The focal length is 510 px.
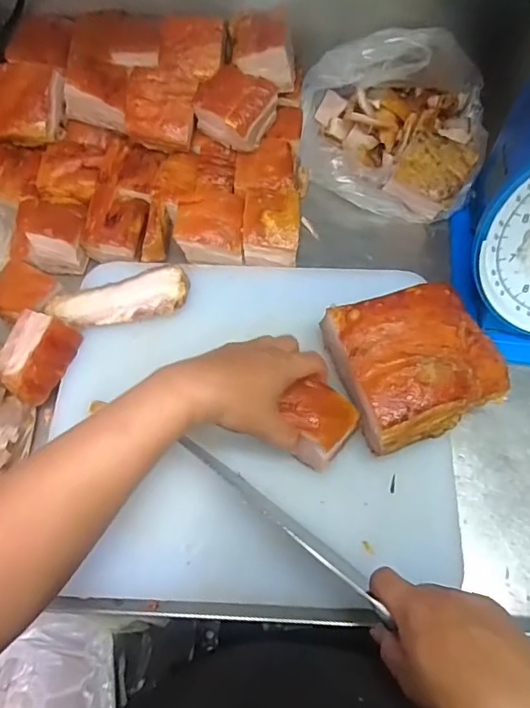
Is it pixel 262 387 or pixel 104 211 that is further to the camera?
pixel 104 211

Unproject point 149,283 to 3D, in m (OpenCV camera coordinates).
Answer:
(-0.123, -0.075, 0.546)

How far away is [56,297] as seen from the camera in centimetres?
55.5

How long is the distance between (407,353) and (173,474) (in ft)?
0.793

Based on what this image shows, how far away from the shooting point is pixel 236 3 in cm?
64.6

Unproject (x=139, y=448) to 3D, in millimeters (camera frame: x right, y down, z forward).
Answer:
(-87, 65, 354)

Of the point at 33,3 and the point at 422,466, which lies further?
the point at 33,3

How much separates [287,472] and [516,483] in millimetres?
232

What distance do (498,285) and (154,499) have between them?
401 mm

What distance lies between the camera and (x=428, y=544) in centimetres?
46.1

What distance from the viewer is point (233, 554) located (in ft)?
1.512

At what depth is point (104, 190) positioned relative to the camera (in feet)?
1.953

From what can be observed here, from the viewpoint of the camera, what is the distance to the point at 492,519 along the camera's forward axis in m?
0.501

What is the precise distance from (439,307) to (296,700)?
0.346 meters

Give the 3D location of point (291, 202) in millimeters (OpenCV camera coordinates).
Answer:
(31, -174, 589)

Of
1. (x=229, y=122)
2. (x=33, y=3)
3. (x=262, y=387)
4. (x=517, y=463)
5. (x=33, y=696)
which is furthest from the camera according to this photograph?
(x=33, y=696)

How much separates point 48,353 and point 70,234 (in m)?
0.157

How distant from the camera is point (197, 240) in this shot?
0.576 meters

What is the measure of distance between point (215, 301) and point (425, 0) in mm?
470

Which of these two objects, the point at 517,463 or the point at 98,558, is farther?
the point at 517,463

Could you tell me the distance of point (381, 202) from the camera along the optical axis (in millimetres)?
633

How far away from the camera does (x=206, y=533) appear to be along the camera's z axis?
465 millimetres

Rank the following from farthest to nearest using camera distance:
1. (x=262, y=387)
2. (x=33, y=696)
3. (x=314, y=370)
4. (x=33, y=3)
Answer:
(x=33, y=696) → (x=33, y=3) → (x=314, y=370) → (x=262, y=387)
